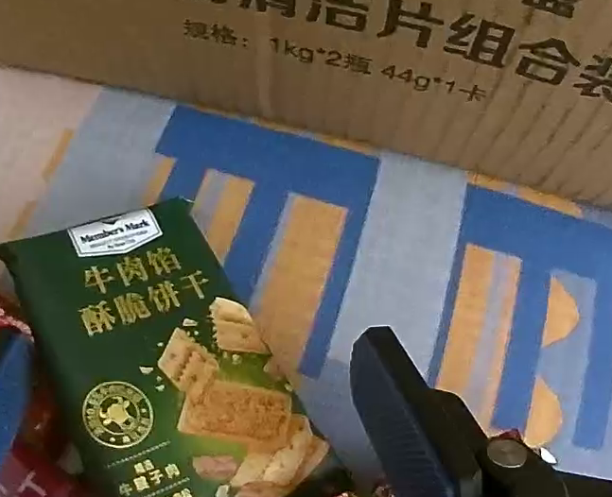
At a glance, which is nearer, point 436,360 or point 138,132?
point 436,360

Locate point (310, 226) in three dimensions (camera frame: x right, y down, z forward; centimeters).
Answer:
(0.1, -0.6, 15.2)

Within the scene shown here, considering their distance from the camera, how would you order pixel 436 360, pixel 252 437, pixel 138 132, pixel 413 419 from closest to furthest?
1. pixel 413 419
2. pixel 252 437
3. pixel 436 360
4. pixel 138 132

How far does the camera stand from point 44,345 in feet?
0.35

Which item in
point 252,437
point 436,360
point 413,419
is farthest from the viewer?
point 436,360

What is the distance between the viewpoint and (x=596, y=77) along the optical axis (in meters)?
0.11

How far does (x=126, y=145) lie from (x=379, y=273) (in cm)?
7.9

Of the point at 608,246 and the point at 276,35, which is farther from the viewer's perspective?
the point at 608,246

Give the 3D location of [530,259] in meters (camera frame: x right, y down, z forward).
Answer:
(0.062, 0.004, 0.151)

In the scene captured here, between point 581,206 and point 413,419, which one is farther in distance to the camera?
point 581,206

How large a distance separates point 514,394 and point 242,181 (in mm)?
91

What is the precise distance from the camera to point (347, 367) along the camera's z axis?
0.454 feet

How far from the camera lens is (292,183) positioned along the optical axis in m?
0.16

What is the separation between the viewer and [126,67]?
15.1 cm

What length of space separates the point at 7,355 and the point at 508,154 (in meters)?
0.12

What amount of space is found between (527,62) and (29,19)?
5.00 inches

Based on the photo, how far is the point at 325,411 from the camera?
13.4 cm

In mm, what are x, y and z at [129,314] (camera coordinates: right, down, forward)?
(-36, 14, 117)

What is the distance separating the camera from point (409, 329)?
0.469ft

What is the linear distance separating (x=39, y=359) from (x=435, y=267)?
0.10m

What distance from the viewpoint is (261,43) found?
5.07 inches

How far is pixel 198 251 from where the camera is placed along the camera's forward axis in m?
0.13

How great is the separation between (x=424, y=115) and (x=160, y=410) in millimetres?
90
